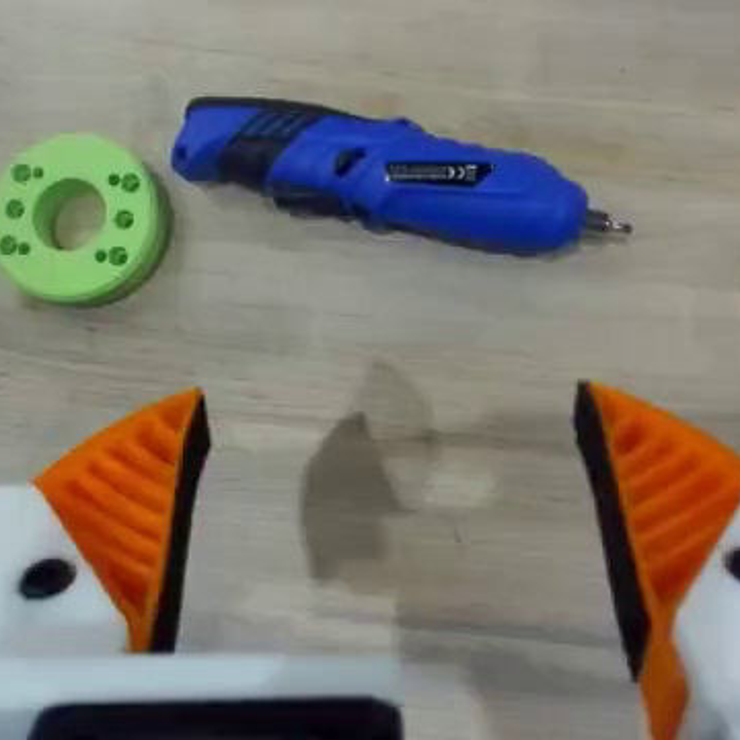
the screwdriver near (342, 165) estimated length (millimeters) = 218
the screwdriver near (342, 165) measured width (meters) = 0.051
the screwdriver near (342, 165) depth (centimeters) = 35.4
